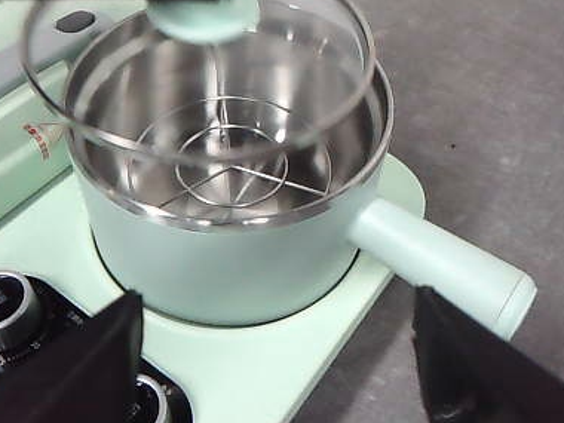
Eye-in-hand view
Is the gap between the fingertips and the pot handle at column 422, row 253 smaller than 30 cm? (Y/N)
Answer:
Y
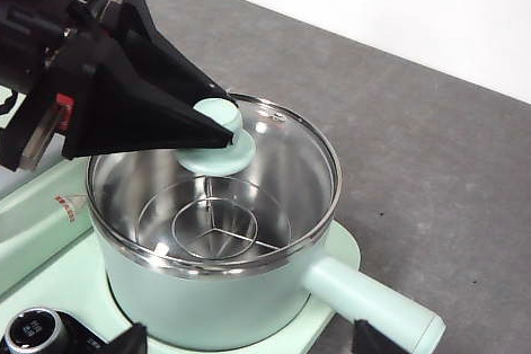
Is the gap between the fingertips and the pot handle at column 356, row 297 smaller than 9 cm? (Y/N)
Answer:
N
